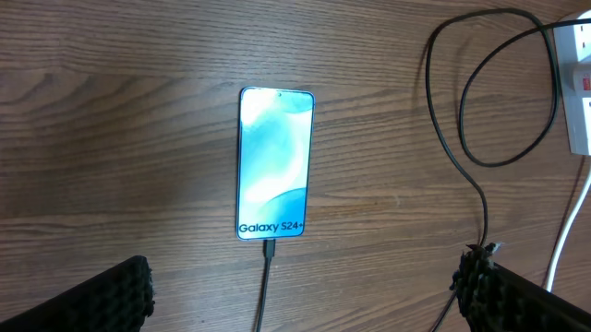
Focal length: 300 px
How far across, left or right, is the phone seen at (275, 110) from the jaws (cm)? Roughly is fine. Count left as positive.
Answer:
+2
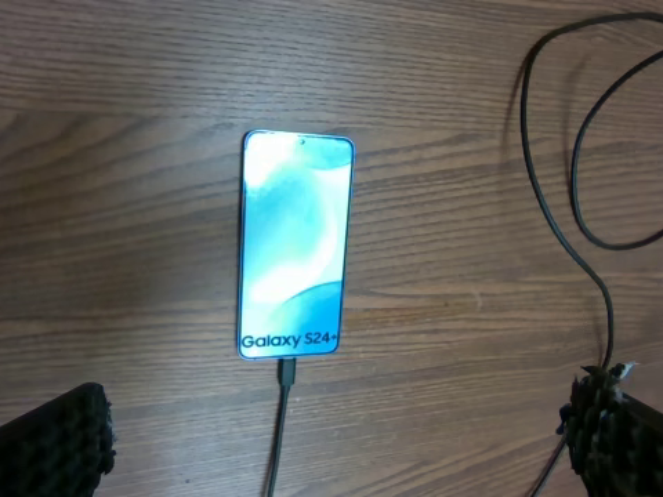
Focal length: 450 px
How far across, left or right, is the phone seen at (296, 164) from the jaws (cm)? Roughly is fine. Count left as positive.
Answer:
+2
